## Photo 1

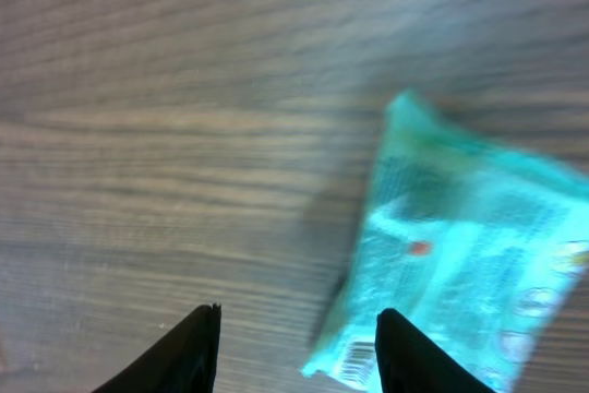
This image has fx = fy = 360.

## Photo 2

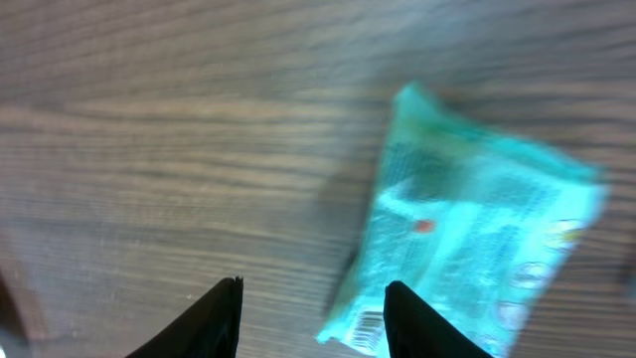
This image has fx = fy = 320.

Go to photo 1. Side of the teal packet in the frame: right.
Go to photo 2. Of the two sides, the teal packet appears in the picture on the right.
